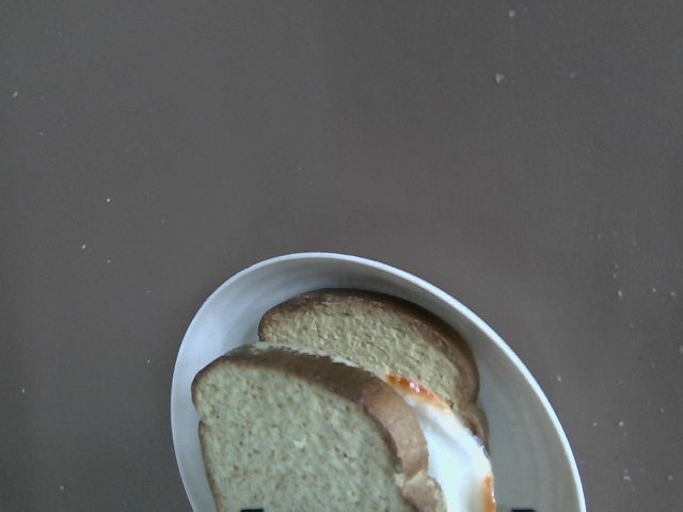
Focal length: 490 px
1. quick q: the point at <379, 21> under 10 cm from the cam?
No.
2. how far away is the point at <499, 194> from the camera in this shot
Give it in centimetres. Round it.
19 cm.
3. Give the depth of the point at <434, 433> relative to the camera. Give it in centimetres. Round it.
19 cm.
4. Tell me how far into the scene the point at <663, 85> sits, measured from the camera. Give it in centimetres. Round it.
16 cm.
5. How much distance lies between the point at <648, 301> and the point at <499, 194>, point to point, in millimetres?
64 mm.
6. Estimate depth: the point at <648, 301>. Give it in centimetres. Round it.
18 cm.
